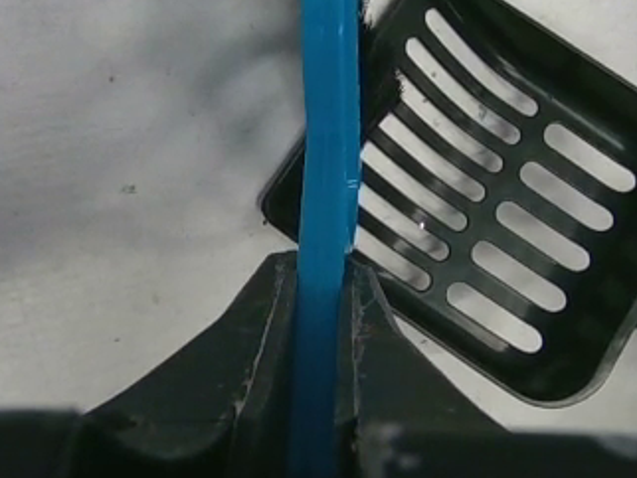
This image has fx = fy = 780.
camera-to-surface at (554, 386) distance (millimeters): 231
the surface at (32, 176) depth (millimeters): 190
measured depth of the surface at (438, 287) (millimeters): 249
